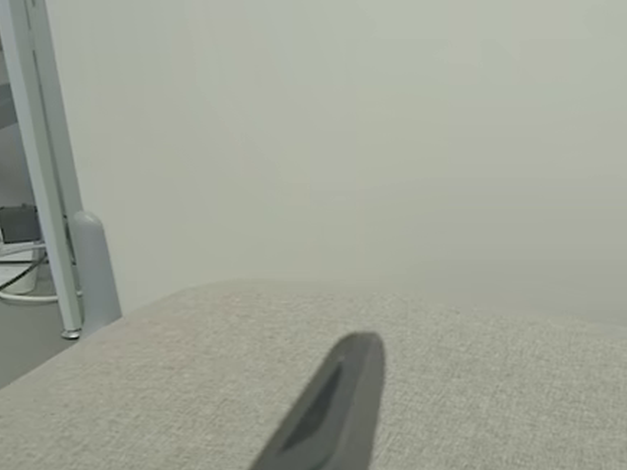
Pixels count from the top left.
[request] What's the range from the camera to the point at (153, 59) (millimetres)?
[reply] 855 mm.
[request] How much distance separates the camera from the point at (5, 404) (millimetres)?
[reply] 399 mm.
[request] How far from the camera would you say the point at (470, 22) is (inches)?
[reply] 26.2 in.
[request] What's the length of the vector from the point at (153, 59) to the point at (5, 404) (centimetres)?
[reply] 52.9 cm.
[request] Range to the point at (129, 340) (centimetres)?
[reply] 44.9 cm.
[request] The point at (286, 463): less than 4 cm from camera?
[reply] No.
